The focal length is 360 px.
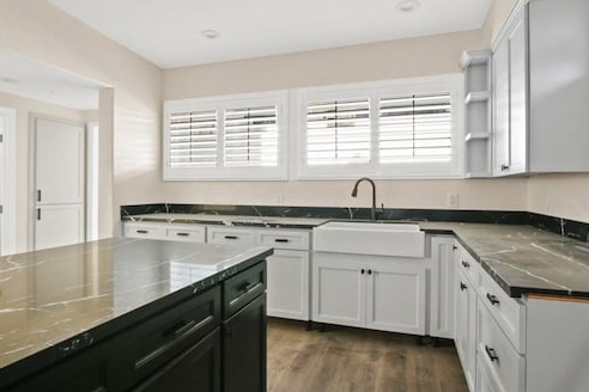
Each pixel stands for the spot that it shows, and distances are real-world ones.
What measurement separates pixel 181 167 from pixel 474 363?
136 inches

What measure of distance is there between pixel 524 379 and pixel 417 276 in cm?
156

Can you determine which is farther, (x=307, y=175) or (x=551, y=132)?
(x=307, y=175)

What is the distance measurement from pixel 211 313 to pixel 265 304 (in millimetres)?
551

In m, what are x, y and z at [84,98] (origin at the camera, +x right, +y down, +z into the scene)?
(-2.44, -1.13, 4.06)

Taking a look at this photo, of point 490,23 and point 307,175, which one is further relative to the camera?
point 307,175

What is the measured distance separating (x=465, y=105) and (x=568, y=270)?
6.60 ft

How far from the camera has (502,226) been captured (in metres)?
2.91

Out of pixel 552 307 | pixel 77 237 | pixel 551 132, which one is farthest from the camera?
pixel 77 237

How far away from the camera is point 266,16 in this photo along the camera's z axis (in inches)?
117

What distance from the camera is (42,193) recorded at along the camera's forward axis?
433cm

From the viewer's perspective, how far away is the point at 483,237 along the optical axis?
2.28 meters

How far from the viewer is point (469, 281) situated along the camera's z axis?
205 cm

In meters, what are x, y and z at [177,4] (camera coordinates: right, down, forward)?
(-0.93, -1.53, 2.77)

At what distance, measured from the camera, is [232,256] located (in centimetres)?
163

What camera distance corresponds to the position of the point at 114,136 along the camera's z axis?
11.6 feet

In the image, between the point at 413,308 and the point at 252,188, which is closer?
the point at 413,308

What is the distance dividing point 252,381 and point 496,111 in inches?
97.5

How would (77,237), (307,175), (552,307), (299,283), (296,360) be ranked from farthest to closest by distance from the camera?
(77,237), (307,175), (299,283), (296,360), (552,307)

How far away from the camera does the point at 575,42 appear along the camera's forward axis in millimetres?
1947

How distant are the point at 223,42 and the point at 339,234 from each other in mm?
2204

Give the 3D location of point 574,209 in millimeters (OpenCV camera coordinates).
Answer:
(1668, 80, 2159)

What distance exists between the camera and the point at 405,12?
2882mm
